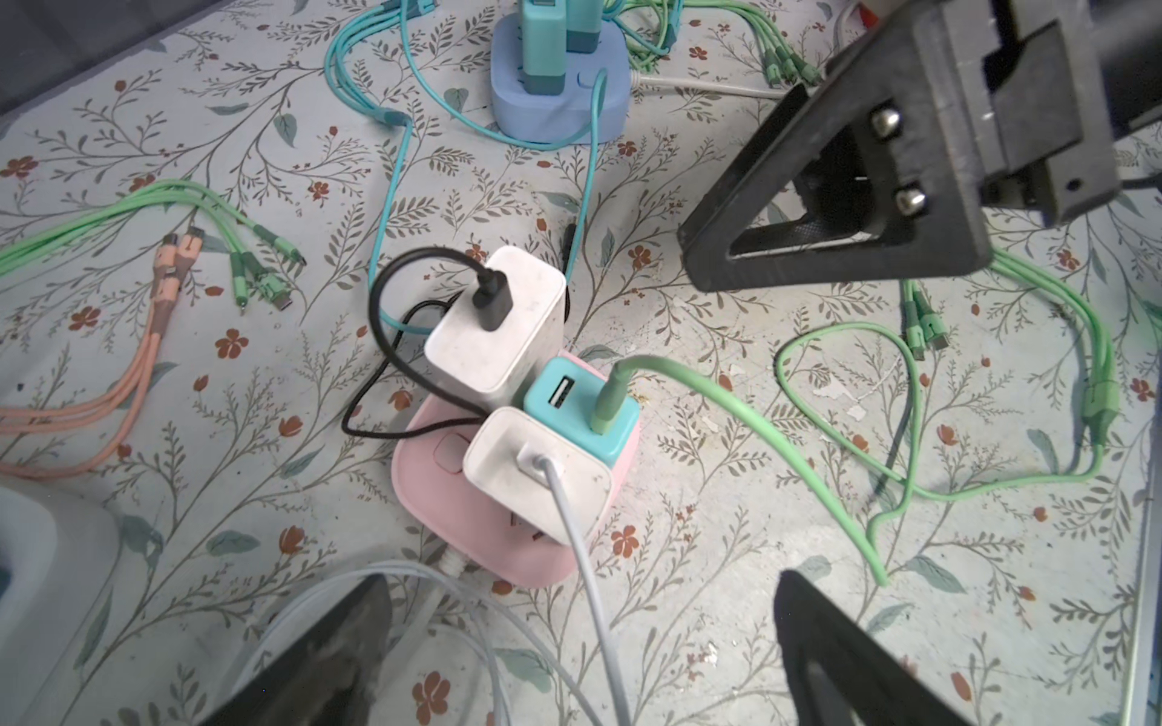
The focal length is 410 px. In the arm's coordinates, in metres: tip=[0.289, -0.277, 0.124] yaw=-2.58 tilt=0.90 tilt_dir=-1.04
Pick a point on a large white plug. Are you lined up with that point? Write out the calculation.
Large white plug: at (472, 349)
Spot straight below the gripper: (569, 580)
Gap right in the picture ≈ -0.036 m
Gap up in the picture ≈ 0.071 m
Picture right, in the arm's axes = (cos(yaw), sin(yaw)) = (cos(-2.58), sin(-2.58)) = (-0.846, -0.533)
Picture up, in the arm's axes = (-sin(yaw), cos(yaw)) = (0.533, -0.846)
Move = gap right × picture right + gap up × picture up = -0.036 × (-0.846, -0.533) + 0.071 × (0.533, -0.846) = (0.068, -0.041) m
New position = tip + move = (0.289, -0.277) + (0.068, -0.041) = (0.357, -0.318) m
Distance to move = √(0.068² + (-0.041)²) = 0.079 m
Lined up (within 0.02 m)? 0.079 ≥ 0.02, so no
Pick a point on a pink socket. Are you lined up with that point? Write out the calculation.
Pink socket: at (434, 503)
Spot straight below the gripper: (569, 580)
Gap right in the picture ≈ -0.066 m
Gap up in the picture ≈ 0.032 m
Picture right, in the arm's axes = (cos(yaw), sin(yaw)) = (cos(-2.58), sin(-2.58)) = (-0.846, -0.533)
Picture up, in the arm's axes = (-sin(yaw), cos(yaw)) = (0.533, -0.846)
Move = gap right × picture right + gap up × picture up = -0.066 × (-0.846, -0.533) + 0.032 × (0.533, -0.846) = (0.073, 0.008) m
New position = tip + move = (0.289, -0.277) + (0.073, 0.008) = (0.362, -0.269) m
Distance to move = √(0.073² + 0.008²) = 0.073 m
Lined up (within 0.02 m)? 0.073 ≥ 0.02, so no
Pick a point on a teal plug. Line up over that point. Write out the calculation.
Teal plug: at (583, 408)
Spot straight below the gripper: (569, 580)
Gap right in the picture ≈ 0.003 m
Gap up in the picture ≈ 0.056 m
Picture right, in the arm's axes = (cos(yaw), sin(yaw)) = (cos(-2.58), sin(-2.58)) = (-0.846, -0.533)
Picture up, in the arm's axes = (-sin(yaw), cos(yaw)) = (0.533, -0.846)
Move = gap right × picture right + gap up × picture up = 0.003 × (-0.846, -0.533) + 0.056 × (0.533, -0.846) = (0.027, -0.049) m
New position = tip + move = (0.289, -0.277) + (0.027, -0.049) = (0.316, -0.326) m
Distance to move = √(0.027² + (-0.049)²) = 0.056 m
Lined up before the move (within 0.02 m)? 0.056 ≥ 0.02, so no
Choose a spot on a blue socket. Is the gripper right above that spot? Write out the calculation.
Blue socket: at (560, 94)
Spot straight below the gripper: (569, 580)
Gap right in the picture ≈ -0.009 m
Gap up in the picture ≈ 0.275 m
Picture right, in the arm's axes = (cos(yaw), sin(yaw)) = (cos(-2.58), sin(-2.58)) = (-0.846, -0.533)
Picture up, in the arm's axes = (-sin(yaw), cos(yaw)) = (0.533, -0.846)
Move = gap right × picture right + gap up × picture up = -0.009 × (-0.846, -0.533) + 0.275 × (0.533, -0.846) = (0.154, -0.228) m
New position = tip + move = (0.289, -0.277) + (0.154, -0.228) = (0.443, -0.505) m
Distance to move = √(0.154² + (-0.228)²) = 0.275 m
Lined up (within 0.02 m)? 0.275 ≥ 0.02, so no
